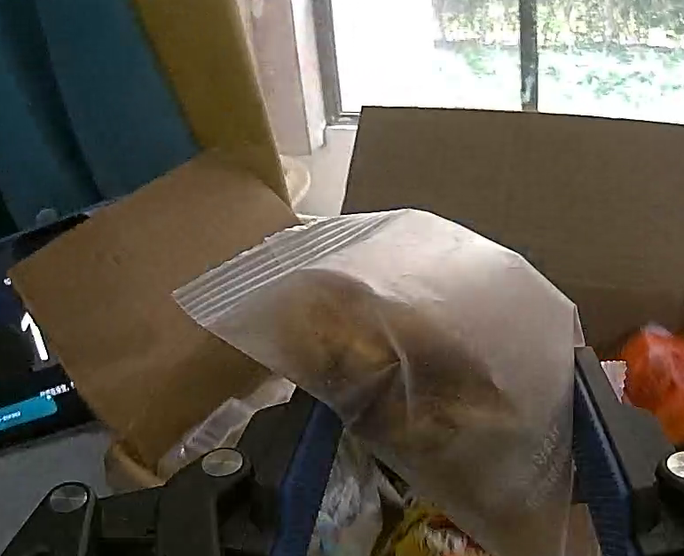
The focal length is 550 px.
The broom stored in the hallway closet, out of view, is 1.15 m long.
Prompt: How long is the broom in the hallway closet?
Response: The broom in the hallway closet is 1.15 m long.

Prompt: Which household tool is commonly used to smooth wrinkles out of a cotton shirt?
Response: A clothes iron

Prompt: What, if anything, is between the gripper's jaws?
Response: A frosted, translucent plastic bag

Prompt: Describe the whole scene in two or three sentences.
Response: A gripper with dark jaws holds a translucent bag with brownish contents above an open cardboard box. Other packaged items, including something bright orange-red, are visible lower down. Behind the box are a window with greenery outside, a blue-green curtain and part of a lit screen.

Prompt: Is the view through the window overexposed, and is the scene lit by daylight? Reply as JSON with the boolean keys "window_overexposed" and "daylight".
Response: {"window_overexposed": true, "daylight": true}

Prompt: How far does the frosted zip bag near (407,345) lie from the point of view of this shot in inches? No need to be exact. Tell me briefly.
Response: Maybe 4 inches.

Prompt: What depth would a depth sensor at the camera report for point (595,195) in inches? No need to be exact. Tell me briefly.
Response: That's 13 inches.

